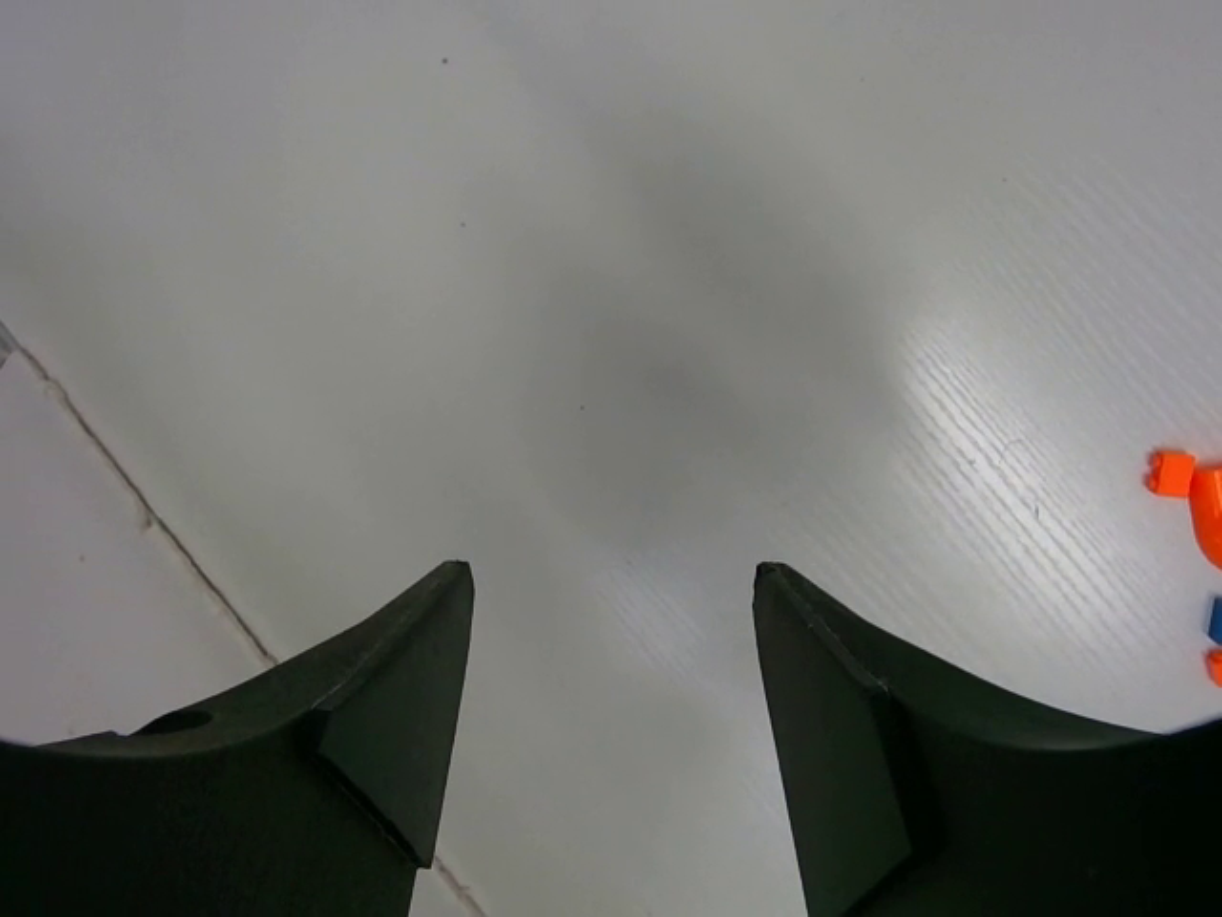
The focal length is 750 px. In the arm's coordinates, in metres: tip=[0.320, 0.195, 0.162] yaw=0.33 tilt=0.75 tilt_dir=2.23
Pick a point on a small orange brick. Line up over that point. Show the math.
Small orange brick: pixel (1173, 469)
Going straight down, the gripper lands at: (738, 457)
Offset right in the image ≈ 0.159 m
Offset up in the image ≈ 0.002 m
Image right, in the arm's axes = (cos(yaw), sin(yaw)) = (cos(0.33), sin(0.33)) = (0.946, 0.324)
Image up, in the arm's axes = (-sin(yaw), cos(yaw)) = (-0.324, 0.946)
Move = offset right × image right + offset up × image up = 0.159 × (0.946, 0.324) + 0.002 × (-0.324, 0.946) = (0.150, 0.053) m
Goal = tip + move = (0.320, 0.195) + (0.150, 0.053) = (0.470, 0.248) m
Length of the move = √(0.150² + 0.053²) = 0.159 m
Lined up before moving (within 0.02 m)? 0.159 ≥ 0.02, so no
